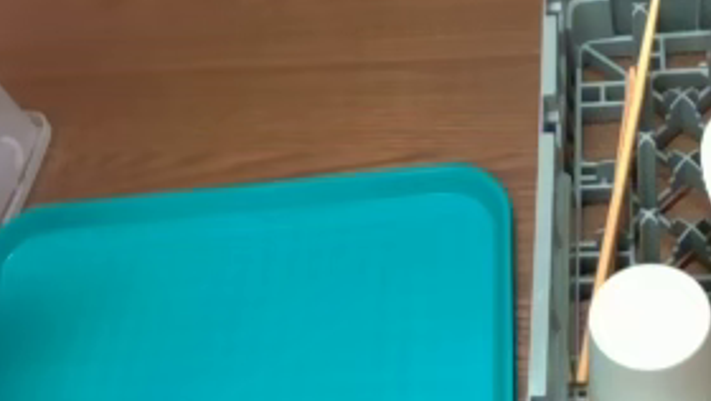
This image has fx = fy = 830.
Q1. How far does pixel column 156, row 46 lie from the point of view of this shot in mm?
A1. The camera is 789 mm from pixel column 156, row 46.

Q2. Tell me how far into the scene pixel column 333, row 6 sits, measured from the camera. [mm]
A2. Roughly 747 mm from the viewpoint.

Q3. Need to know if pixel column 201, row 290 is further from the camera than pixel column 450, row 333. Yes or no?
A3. Yes

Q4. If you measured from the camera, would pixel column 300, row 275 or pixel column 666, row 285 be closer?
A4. Pixel column 666, row 285 is the nearer one.

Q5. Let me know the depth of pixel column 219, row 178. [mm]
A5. About 673 mm from the camera.

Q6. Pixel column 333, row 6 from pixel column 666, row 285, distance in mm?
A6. Straight line: 464 mm.

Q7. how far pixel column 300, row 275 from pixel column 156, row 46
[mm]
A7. Around 305 mm.

